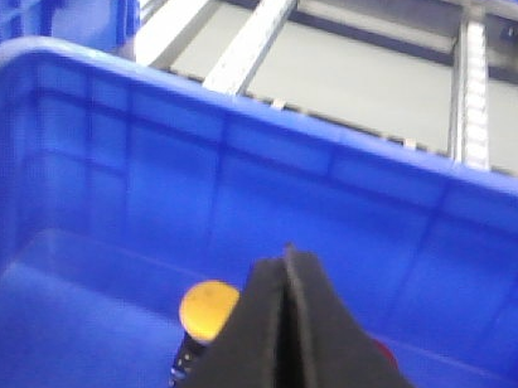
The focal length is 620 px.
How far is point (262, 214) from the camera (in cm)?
41.5
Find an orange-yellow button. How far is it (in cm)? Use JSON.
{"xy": [206, 308], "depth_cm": 36.0}
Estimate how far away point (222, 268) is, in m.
0.454
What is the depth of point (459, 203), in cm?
37.2
